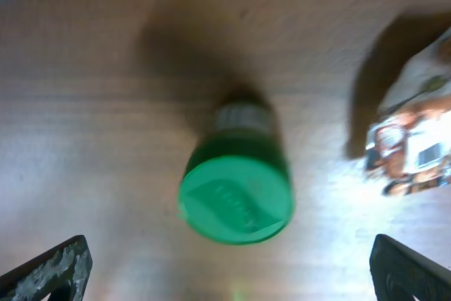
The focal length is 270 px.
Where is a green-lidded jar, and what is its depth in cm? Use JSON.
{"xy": [235, 192], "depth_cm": 14.7}
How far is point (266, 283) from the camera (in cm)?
32.3
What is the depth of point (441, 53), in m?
0.160
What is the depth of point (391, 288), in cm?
7.7
